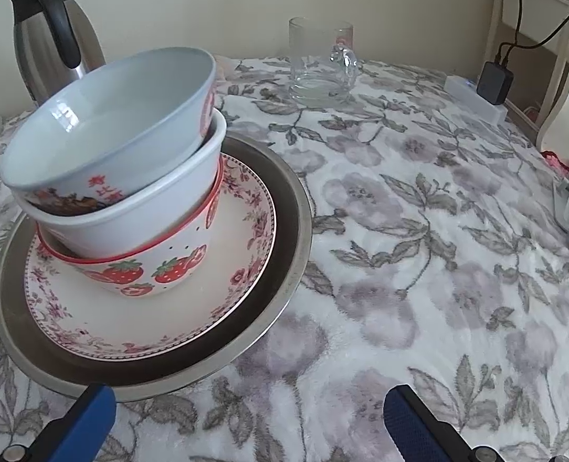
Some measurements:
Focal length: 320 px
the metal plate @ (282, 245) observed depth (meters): 0.187
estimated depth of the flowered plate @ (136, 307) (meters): 0.188
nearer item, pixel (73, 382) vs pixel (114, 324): pixel (73, 382)
